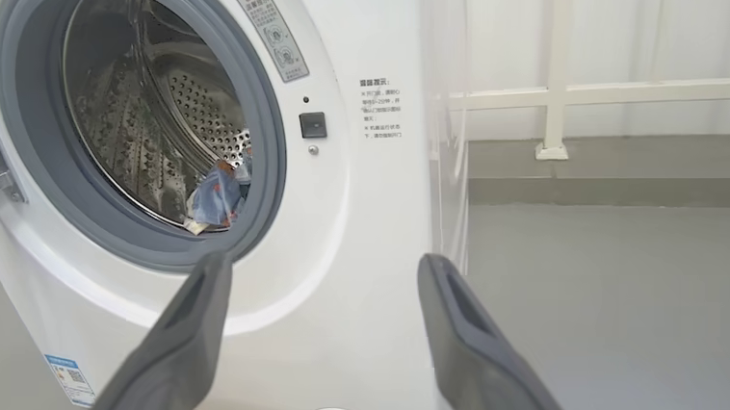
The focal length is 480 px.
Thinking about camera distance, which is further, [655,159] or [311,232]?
[655,159]

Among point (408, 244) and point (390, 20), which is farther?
point (408, 244)

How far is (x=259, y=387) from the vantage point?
53.7 cm

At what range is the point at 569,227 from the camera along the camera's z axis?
102.2cm

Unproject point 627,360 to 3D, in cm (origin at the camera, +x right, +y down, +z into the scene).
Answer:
(36.9, 22.0, 71.0)

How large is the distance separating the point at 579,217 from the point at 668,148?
302 millimetres

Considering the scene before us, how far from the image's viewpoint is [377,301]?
43.5 centimetres

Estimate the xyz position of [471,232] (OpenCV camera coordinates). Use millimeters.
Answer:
(225, 59, 1048)

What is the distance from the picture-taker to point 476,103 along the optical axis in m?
1.097

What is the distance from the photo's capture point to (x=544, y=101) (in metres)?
1.083

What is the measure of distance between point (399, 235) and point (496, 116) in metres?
0.872

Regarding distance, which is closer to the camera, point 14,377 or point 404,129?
point 404,129

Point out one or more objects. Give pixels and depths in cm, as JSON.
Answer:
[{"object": "washing machine", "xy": [370, 249], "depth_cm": 41.0}, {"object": "white railing", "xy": [659, 93], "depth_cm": 103.3}]

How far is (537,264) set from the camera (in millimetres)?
930

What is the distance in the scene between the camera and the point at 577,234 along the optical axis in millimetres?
995

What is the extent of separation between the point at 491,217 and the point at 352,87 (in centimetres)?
80.6

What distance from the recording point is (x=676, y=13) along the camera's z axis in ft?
3.314

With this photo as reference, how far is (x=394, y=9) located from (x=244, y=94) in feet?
0.471
